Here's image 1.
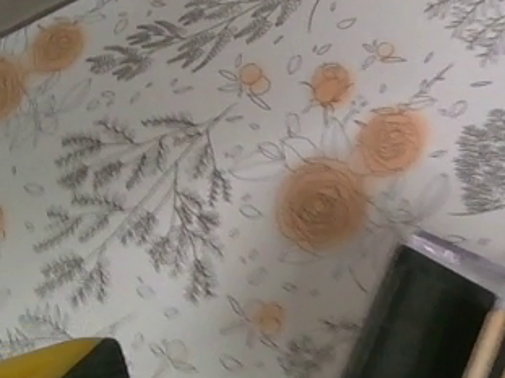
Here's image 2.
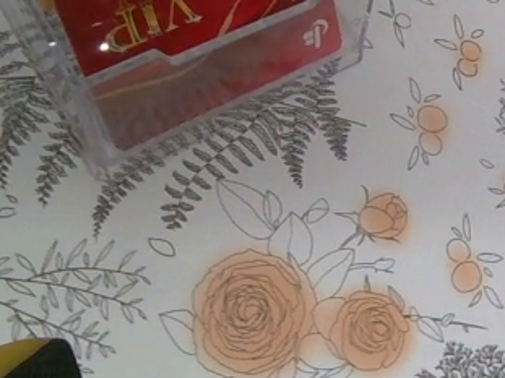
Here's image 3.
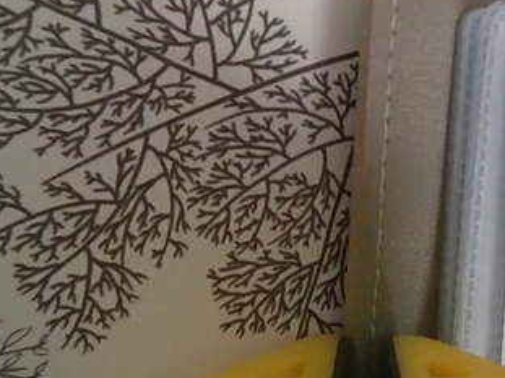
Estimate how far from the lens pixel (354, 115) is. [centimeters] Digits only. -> 9.0
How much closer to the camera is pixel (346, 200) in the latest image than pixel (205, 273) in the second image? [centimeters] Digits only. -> 11.9
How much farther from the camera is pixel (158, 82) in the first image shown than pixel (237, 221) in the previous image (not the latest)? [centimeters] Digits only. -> 9.6
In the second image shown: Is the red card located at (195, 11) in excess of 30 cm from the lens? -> no
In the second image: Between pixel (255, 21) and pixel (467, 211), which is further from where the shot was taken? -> pixel (467, 211)
